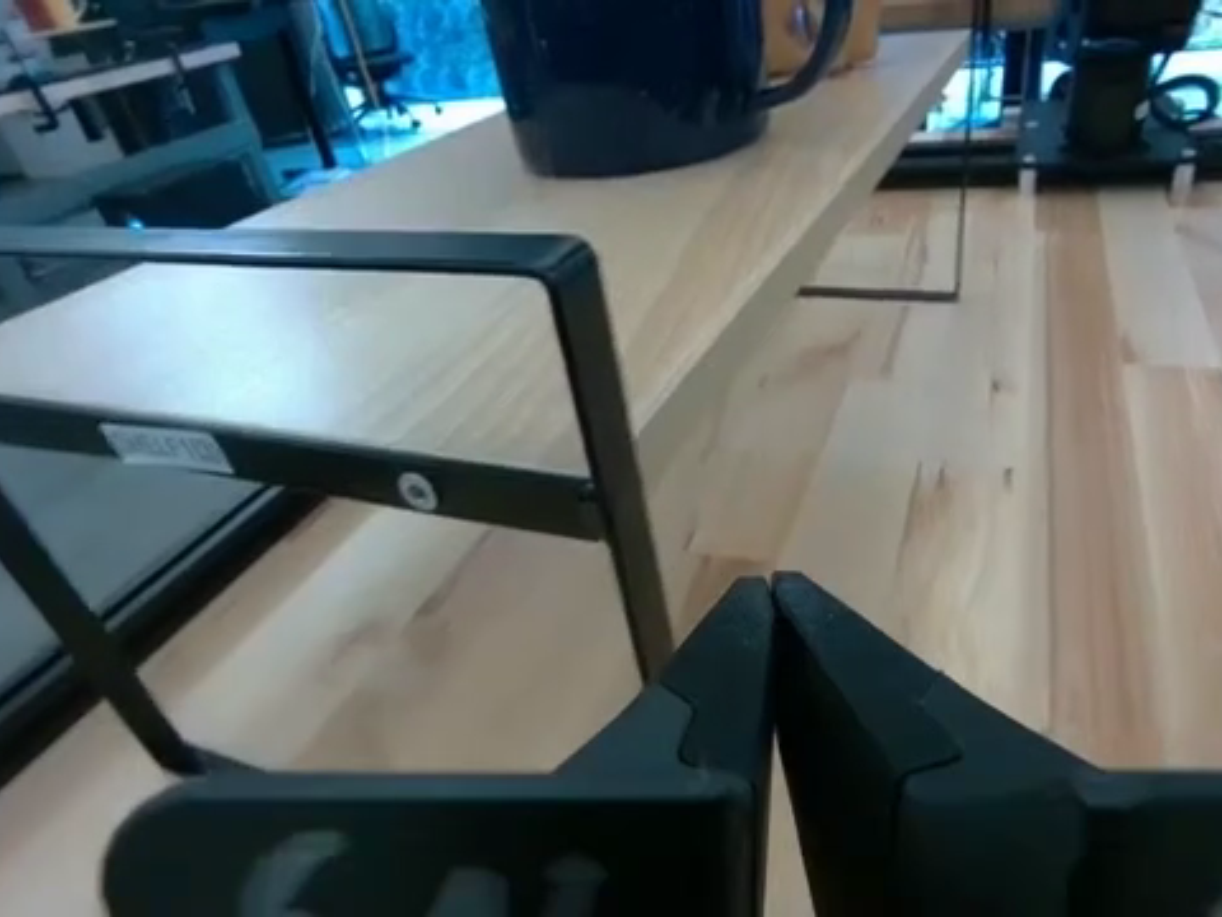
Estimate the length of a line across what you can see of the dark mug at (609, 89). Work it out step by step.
Real size ≈ 9.5 cm
Edges: (502, 89), (810, 89)
Size in the image = 810 - 502 = 308 px
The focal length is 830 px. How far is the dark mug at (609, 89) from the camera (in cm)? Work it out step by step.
Depth = focal length × real size / size in the image = 830 × 9.5 / 308 = 25.6 cm
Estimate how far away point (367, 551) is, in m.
0.356
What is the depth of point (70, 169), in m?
2.621
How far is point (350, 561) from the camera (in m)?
0.352
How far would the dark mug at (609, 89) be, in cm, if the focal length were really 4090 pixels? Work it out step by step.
Depth = focal length × real size / size in the image = 4090 × 9.5 / 308 = 126.2 cm
